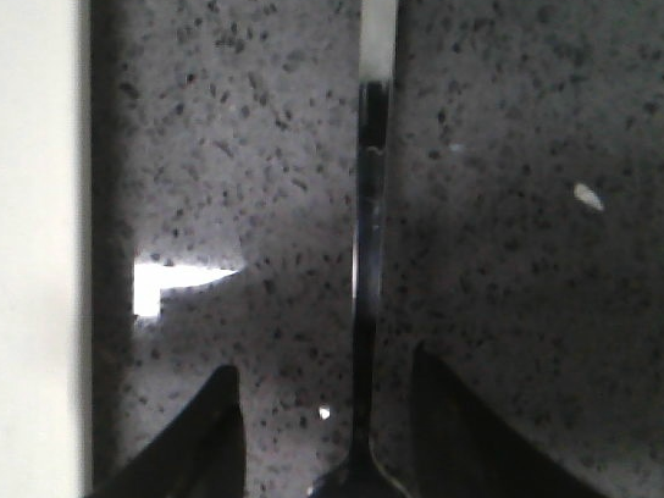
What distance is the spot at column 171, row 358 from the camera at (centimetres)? 14.5
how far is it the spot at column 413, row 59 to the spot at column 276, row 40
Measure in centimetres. 3.1
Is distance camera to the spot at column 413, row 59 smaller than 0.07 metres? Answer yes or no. no
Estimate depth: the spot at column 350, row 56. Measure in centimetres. 13.3
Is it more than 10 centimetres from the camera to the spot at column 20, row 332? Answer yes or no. yes
